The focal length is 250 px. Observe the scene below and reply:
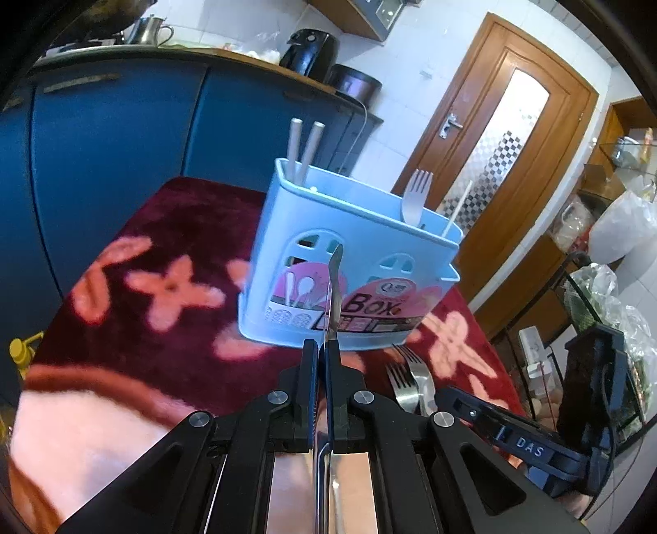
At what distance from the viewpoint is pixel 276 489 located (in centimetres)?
12.1

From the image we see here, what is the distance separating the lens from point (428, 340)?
0.30 meters

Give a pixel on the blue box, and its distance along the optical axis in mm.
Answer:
(353, 284), 182 mm

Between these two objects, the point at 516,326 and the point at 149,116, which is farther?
the point at 516,326

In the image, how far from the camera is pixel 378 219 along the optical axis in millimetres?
151

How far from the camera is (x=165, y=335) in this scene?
173 mm

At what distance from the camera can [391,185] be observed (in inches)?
59.12

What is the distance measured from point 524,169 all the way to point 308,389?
168.2 centimetres

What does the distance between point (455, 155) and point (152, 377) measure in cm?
162.8

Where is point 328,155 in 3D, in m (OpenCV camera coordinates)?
(0.024, -0.618, 1.140)

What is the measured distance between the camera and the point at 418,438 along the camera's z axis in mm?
64

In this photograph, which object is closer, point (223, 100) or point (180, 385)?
point (180, 385)

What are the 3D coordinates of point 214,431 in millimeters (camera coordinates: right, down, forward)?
(-35, 48, 66)

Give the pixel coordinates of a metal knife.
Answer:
(333, 288)

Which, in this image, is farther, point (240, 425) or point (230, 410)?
point (230, 410)

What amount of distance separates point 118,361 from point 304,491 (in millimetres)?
160

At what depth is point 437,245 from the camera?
0.18m

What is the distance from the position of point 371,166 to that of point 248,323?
5.081 feet

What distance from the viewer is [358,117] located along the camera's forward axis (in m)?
1.10

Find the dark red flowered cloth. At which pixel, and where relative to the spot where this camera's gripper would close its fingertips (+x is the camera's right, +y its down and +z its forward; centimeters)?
[172,230], offset (-18.7, -9.7, 14.0)
